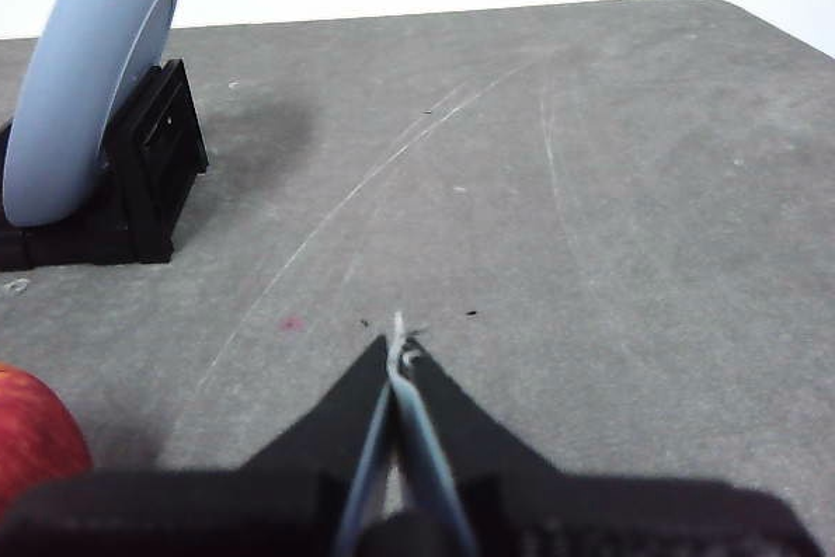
**Determine, in the wrist camera frame, whether the TCP must shift up or down to point straight at the blue plate at pixel [84, 77].**
Up

**how far forward along the approach axis is the apple at pixel [0, 456] relative to the finger tips
Give it in centimeters.**
~3.3 cm

**Would a 30 cm advance of the TCP along its approach vector fall short of the blue plate at pixel [84, 77]?**
Nope

**lateral delta fingertips to the blue plate at pixel [84, 77]
Give it in centimeters.**
Left 13.6 cm

**left shift needed to align gripper with the apple at pixel [0, 456]?**
Yep

